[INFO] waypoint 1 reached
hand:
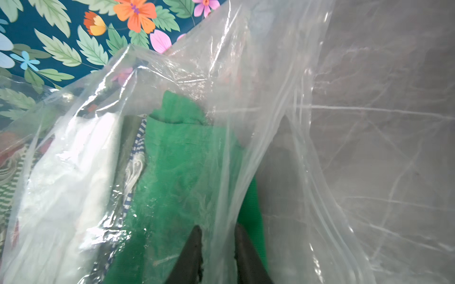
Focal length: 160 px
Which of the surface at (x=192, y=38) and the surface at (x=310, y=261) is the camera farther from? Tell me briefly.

The surface at (x=192, y=38) is the more distant one.

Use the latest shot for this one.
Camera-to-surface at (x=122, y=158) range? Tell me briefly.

It's about 19.9 cm away.

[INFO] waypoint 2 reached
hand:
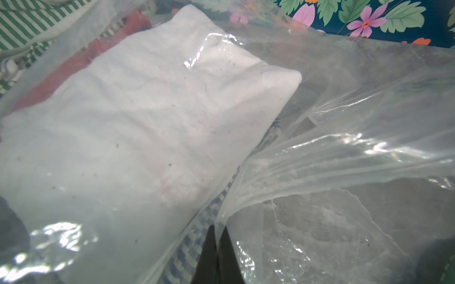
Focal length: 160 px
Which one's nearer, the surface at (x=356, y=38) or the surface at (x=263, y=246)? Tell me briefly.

That would be the surface at (x=263, y=246).

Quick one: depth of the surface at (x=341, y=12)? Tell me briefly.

Maybe 30.6 cm.

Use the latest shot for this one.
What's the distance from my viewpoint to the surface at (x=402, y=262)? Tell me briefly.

Close to 15.5 cm.

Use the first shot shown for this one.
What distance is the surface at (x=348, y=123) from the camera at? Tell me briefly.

Looks like 15.1 cm.

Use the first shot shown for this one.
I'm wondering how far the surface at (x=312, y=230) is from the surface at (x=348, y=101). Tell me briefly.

That's roughly 12.0 cm.

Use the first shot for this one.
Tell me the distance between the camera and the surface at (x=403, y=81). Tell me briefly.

Depth: 14.4 cm.

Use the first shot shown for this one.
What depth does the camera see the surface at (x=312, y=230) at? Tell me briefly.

The surface at (x=312, y=230) sits about 13.5 cm away.

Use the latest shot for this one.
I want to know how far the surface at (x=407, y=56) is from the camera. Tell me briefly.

The camera is 29.4 cm from the surface at (x=407, y=56).

